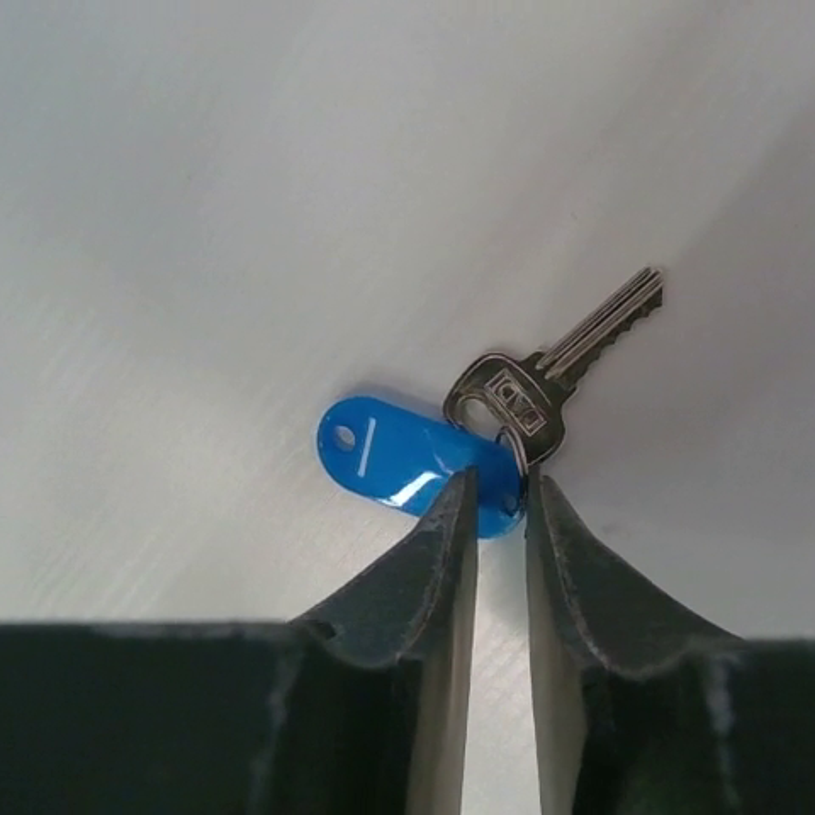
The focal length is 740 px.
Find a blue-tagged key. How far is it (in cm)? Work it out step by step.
Location: (389, 450)
Edges: (405, 512), (437, 419)
Apparent size = sqrt((437 - 405)^2 + (512 - 419)^2) = 98 px
Physical size ≈ 2.2 cm
Distance from the camera = focal length * physical size / apparent size = 740 * 2.2 / 98 = 16.6 cm
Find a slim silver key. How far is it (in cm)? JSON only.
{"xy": [525, 389], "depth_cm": 15.3}
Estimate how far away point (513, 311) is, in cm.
15.5
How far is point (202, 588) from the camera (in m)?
0.179
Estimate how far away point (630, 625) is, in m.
0.076
